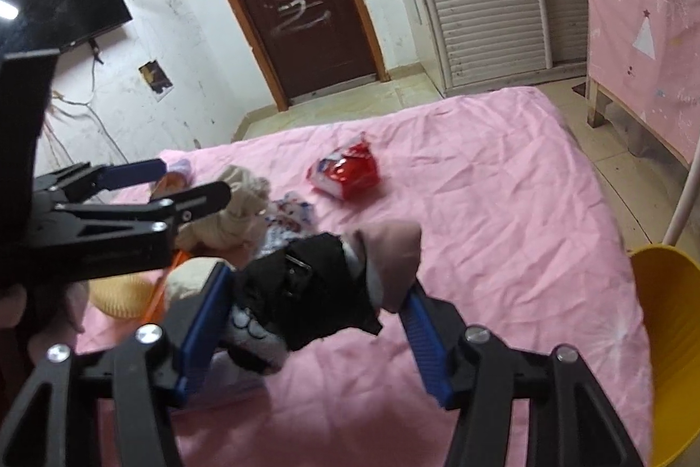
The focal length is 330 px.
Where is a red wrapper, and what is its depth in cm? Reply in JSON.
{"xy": [347, 173], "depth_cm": 24.4}
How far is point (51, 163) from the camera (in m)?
0.89
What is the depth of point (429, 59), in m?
1.86
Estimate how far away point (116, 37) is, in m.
1.30
